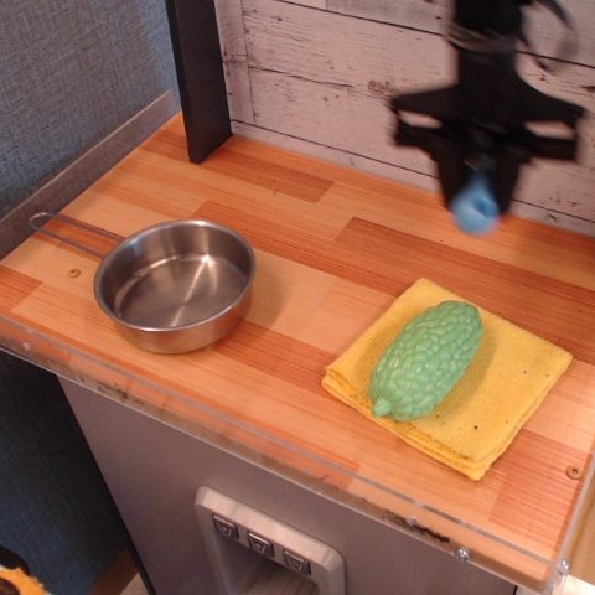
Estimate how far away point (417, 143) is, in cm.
42.5
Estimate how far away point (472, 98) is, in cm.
38.6
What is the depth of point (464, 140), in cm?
41.4
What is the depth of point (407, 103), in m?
0.408
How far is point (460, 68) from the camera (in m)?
0.375
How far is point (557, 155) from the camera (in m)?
0.404
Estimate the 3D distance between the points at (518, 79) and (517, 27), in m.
0.052
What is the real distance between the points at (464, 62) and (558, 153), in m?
0.074
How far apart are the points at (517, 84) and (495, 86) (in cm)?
3.8
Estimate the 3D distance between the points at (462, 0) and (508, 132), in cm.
8.4
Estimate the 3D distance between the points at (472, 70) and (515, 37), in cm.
2.6
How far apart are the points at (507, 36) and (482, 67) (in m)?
0.021
